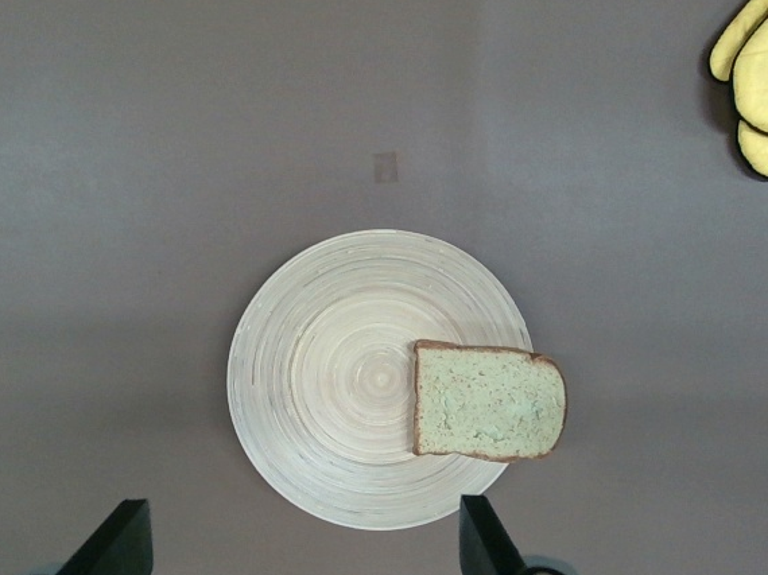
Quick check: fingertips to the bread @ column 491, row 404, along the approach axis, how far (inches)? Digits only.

13.0

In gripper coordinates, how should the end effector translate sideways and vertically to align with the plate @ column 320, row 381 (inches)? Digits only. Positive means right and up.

-0.5, -1.7

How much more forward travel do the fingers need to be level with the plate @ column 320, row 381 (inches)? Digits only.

14.3

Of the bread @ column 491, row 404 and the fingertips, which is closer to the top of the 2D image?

the bread @ column 491, row 404

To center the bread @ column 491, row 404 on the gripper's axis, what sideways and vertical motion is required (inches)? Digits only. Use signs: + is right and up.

6.0, -2.2

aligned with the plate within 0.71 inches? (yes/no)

no

